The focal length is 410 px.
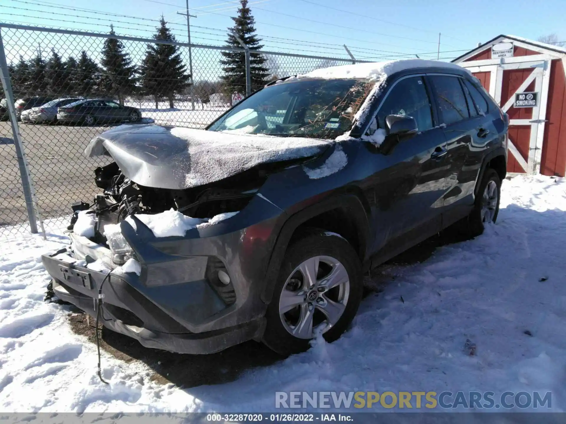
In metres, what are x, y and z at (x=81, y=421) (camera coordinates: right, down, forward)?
(-1.12, 1.16, 2.30)

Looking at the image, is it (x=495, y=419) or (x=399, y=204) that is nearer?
(x=495, y=419)

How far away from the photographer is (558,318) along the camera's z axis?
10.4ft

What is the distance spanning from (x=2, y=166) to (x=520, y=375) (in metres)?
11.8

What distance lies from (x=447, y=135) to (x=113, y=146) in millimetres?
2886

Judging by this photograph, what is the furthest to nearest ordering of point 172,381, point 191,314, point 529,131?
1. point 529,131
2. point 172,381
3. point 191,314

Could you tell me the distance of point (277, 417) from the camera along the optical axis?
2297mm

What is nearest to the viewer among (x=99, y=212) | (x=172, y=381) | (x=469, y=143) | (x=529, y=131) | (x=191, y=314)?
(x=191, y=314)

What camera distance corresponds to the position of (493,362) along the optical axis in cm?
269

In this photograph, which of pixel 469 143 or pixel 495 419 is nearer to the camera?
pixel 495 419

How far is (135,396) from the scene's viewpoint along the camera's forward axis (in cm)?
248

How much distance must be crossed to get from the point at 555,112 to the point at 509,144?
0.99 m

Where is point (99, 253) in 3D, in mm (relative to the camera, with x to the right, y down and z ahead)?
(-1164, 261, 2629)

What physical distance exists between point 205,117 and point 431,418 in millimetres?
6728

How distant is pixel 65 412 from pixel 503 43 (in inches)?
376

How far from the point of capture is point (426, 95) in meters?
3.82

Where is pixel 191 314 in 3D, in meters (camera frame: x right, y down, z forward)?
(-0.49, 0.55, 2.21)

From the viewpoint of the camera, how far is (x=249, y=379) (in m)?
2.62

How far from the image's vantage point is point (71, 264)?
2619 mm

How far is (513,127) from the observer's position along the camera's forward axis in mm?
8672

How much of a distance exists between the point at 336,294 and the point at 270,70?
810 cm

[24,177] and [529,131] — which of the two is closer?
[24,177]

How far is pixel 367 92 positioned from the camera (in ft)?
10.9
